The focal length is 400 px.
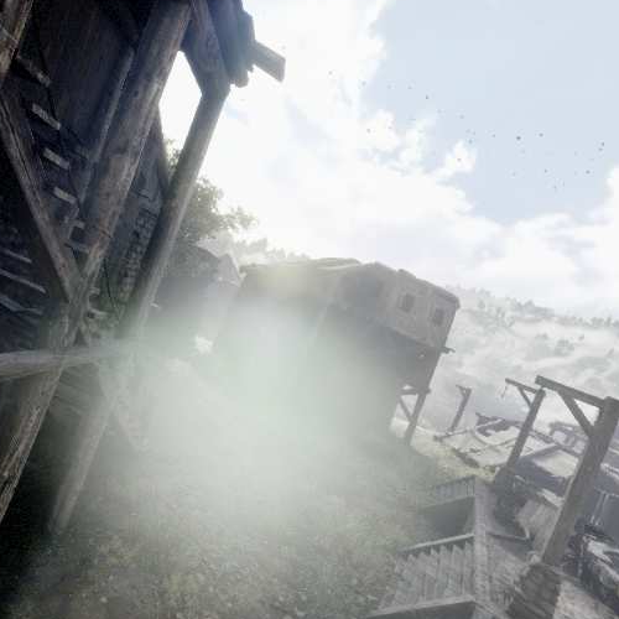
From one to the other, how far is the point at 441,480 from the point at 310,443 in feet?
25.5

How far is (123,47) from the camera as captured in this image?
7.03 meters

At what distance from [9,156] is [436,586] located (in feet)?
37.0

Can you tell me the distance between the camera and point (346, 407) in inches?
951

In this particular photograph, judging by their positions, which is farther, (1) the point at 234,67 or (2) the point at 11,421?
(1) the point at 234,67

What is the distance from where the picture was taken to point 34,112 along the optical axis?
10.0 ft

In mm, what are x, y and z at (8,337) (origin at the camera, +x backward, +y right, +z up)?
(-6689, -5402, -498)

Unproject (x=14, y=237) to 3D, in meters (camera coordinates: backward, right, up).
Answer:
(-6.23, -4.96, 1.22)

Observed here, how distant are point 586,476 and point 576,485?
28 centimetres

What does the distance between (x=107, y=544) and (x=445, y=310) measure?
799 inches

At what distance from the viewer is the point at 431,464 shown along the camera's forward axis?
23.7 m

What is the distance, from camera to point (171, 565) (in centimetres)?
749

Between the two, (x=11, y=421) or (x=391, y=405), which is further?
(x=391, y=405)

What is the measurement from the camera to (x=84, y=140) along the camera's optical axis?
7047mm

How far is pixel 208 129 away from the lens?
6971 mm

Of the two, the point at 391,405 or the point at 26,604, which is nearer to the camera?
the point at 26,604

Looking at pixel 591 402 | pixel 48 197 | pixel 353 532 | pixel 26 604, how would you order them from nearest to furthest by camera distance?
1. pixel 48 197
2. pixel 26 604
3. pixel 591 402
4. pixel 353 532

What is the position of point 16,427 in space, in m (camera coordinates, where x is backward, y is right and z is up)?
(-4.62, -3.59, -1.45)

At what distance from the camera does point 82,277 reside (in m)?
4.74

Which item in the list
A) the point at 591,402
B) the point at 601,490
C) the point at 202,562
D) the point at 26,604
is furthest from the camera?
the point at 601,490

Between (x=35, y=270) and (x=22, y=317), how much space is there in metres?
1.80

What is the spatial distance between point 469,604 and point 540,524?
7.35 metres

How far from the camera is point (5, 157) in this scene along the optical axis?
3117mm
